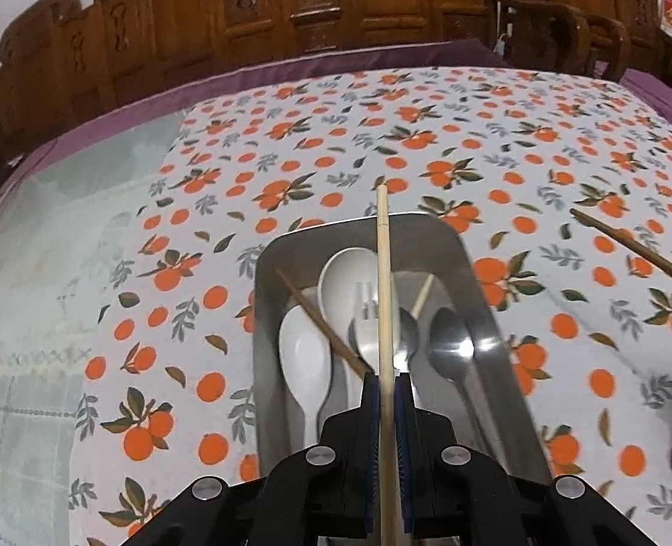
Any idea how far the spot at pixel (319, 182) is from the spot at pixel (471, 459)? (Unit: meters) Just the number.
0.313
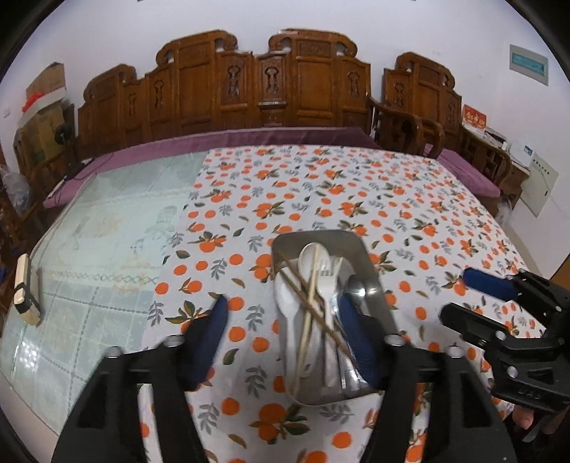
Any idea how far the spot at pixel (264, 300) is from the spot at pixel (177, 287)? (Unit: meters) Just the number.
0.128
